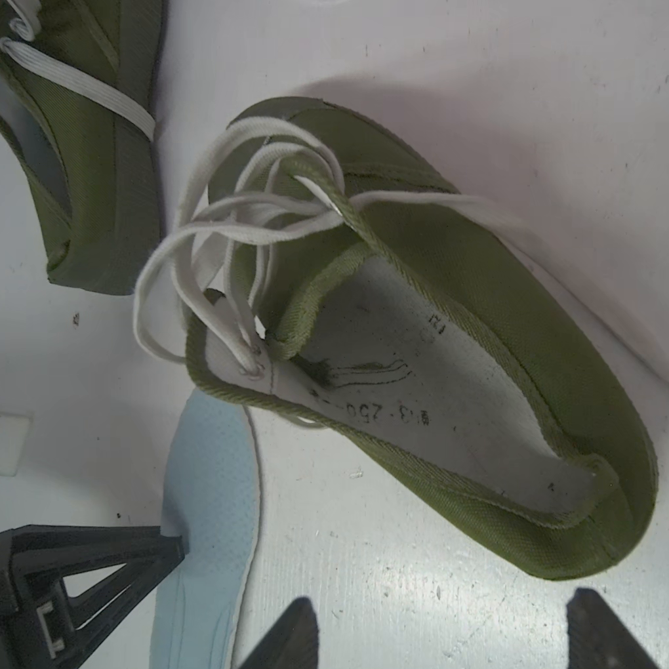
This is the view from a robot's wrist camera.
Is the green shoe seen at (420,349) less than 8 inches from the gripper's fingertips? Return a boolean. True
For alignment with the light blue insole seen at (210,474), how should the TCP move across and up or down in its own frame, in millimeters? It's 122 millimeters to the left and 93 millimeters down.
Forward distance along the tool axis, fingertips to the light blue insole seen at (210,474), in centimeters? I'd say 15.0 centimeters.
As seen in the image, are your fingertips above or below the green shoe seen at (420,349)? The fingertips appear below the green shoe seen at (420,349) in the image.
